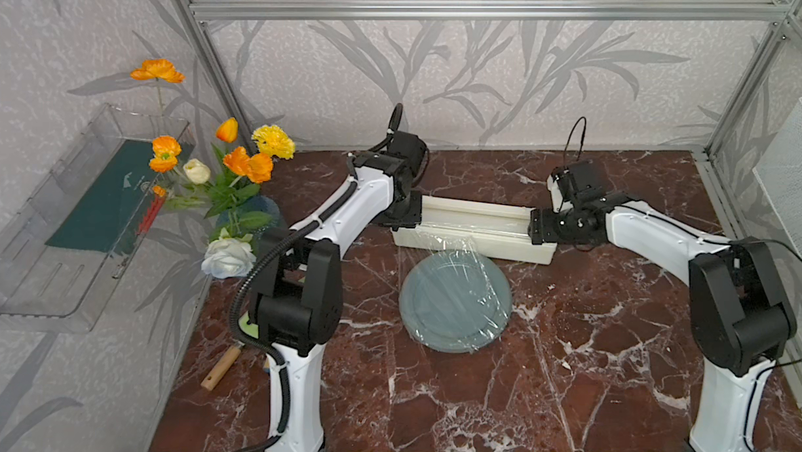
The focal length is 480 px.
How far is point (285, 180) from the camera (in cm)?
117.3
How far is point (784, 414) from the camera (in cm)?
83.0
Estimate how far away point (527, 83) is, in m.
1.131
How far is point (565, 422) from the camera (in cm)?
82.0
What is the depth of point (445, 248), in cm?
98.0
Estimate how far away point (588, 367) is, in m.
0.881
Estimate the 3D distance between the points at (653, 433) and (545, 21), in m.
0.804
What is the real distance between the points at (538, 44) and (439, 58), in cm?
22.1
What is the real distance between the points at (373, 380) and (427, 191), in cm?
44.3
